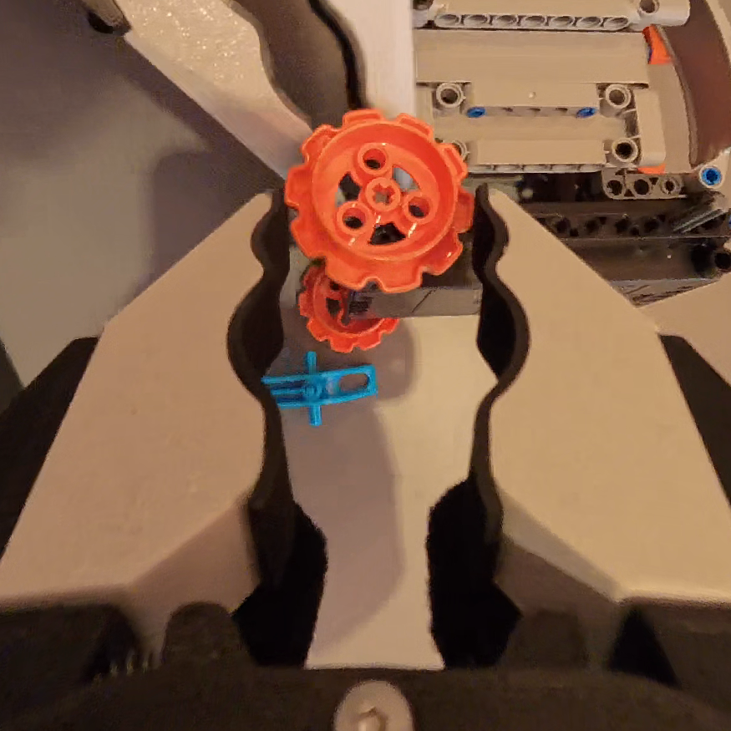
[INFO] dist the spot at pixel (315, 159) to the spot at pixel (568, 163) (inches): 2.9
[INFO] the spot at pixel (32, 418) camera depth (inches): 3.3
[INFO] closer: the spot at pixel (315, 159) or the spot at pixel (551, 317): spot at pixel (551, 317)
[INFO] the spot at pixel (568, 163) camera depth (inches): 6.7
[INFO] the spot at pixel (692, 423) z distance from camera (inches): 3.2
[INFO] the spot at pixel (583, 102) depth value (inches): 6.6
